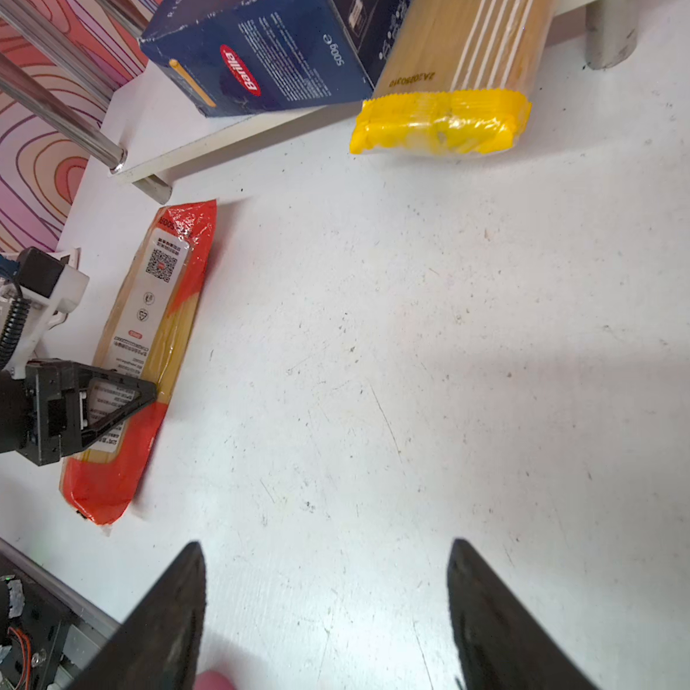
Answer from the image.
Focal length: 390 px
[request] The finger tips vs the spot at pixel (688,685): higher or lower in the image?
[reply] Higher.
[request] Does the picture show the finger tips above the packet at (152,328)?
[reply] No.
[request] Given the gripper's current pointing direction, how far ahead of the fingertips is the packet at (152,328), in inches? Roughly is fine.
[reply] 11 inches.
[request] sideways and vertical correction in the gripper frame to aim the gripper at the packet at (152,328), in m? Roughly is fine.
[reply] 0.15 metres to the left / 0.07 metres down.
